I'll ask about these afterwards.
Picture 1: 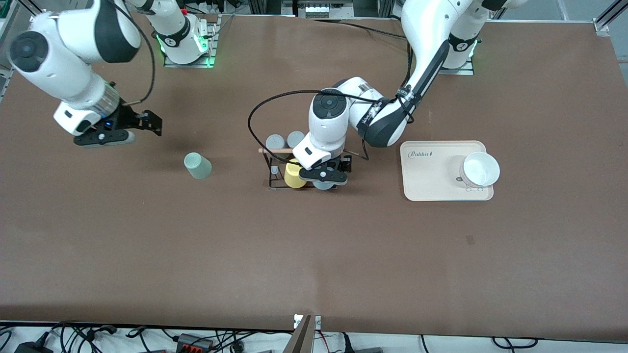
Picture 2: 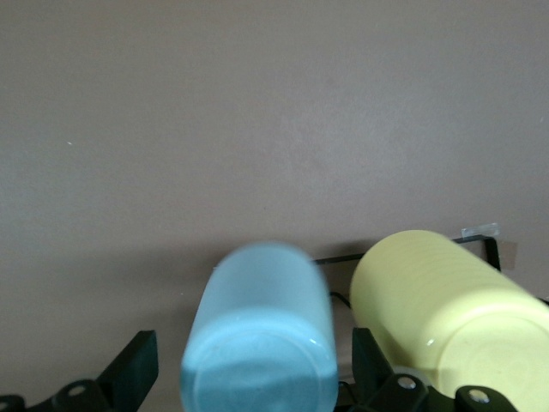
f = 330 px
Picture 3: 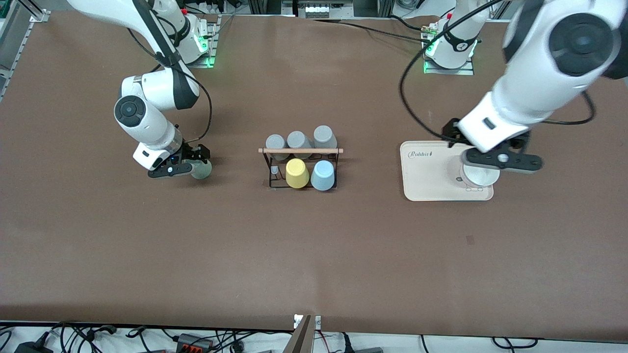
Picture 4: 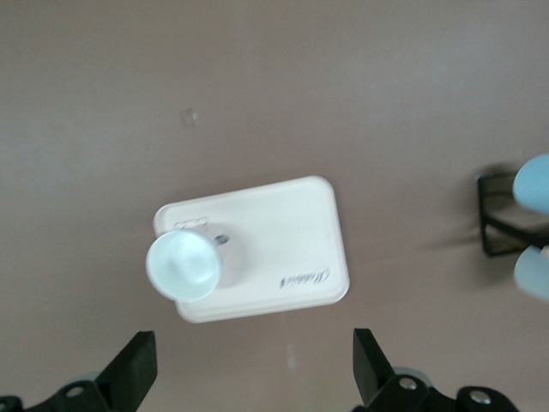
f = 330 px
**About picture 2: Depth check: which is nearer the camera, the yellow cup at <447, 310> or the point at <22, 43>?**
The yellow cup at <447, 310> is closer to the camera.

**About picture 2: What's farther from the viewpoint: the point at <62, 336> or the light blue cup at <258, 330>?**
That would be the point at <62, 336>.

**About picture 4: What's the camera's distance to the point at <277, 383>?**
I'd say 0.622 meters.

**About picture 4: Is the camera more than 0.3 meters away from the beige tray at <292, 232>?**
Yes.

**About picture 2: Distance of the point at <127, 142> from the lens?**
I'd say 0.274 meters.

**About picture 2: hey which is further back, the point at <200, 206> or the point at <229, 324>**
I think the point at <200, 206>.

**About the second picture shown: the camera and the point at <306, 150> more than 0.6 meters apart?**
No.

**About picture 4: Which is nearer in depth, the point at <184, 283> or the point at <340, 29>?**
I'd say the point at <340, 29>.

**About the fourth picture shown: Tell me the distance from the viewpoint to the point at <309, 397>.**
It's 0.622 meters away.

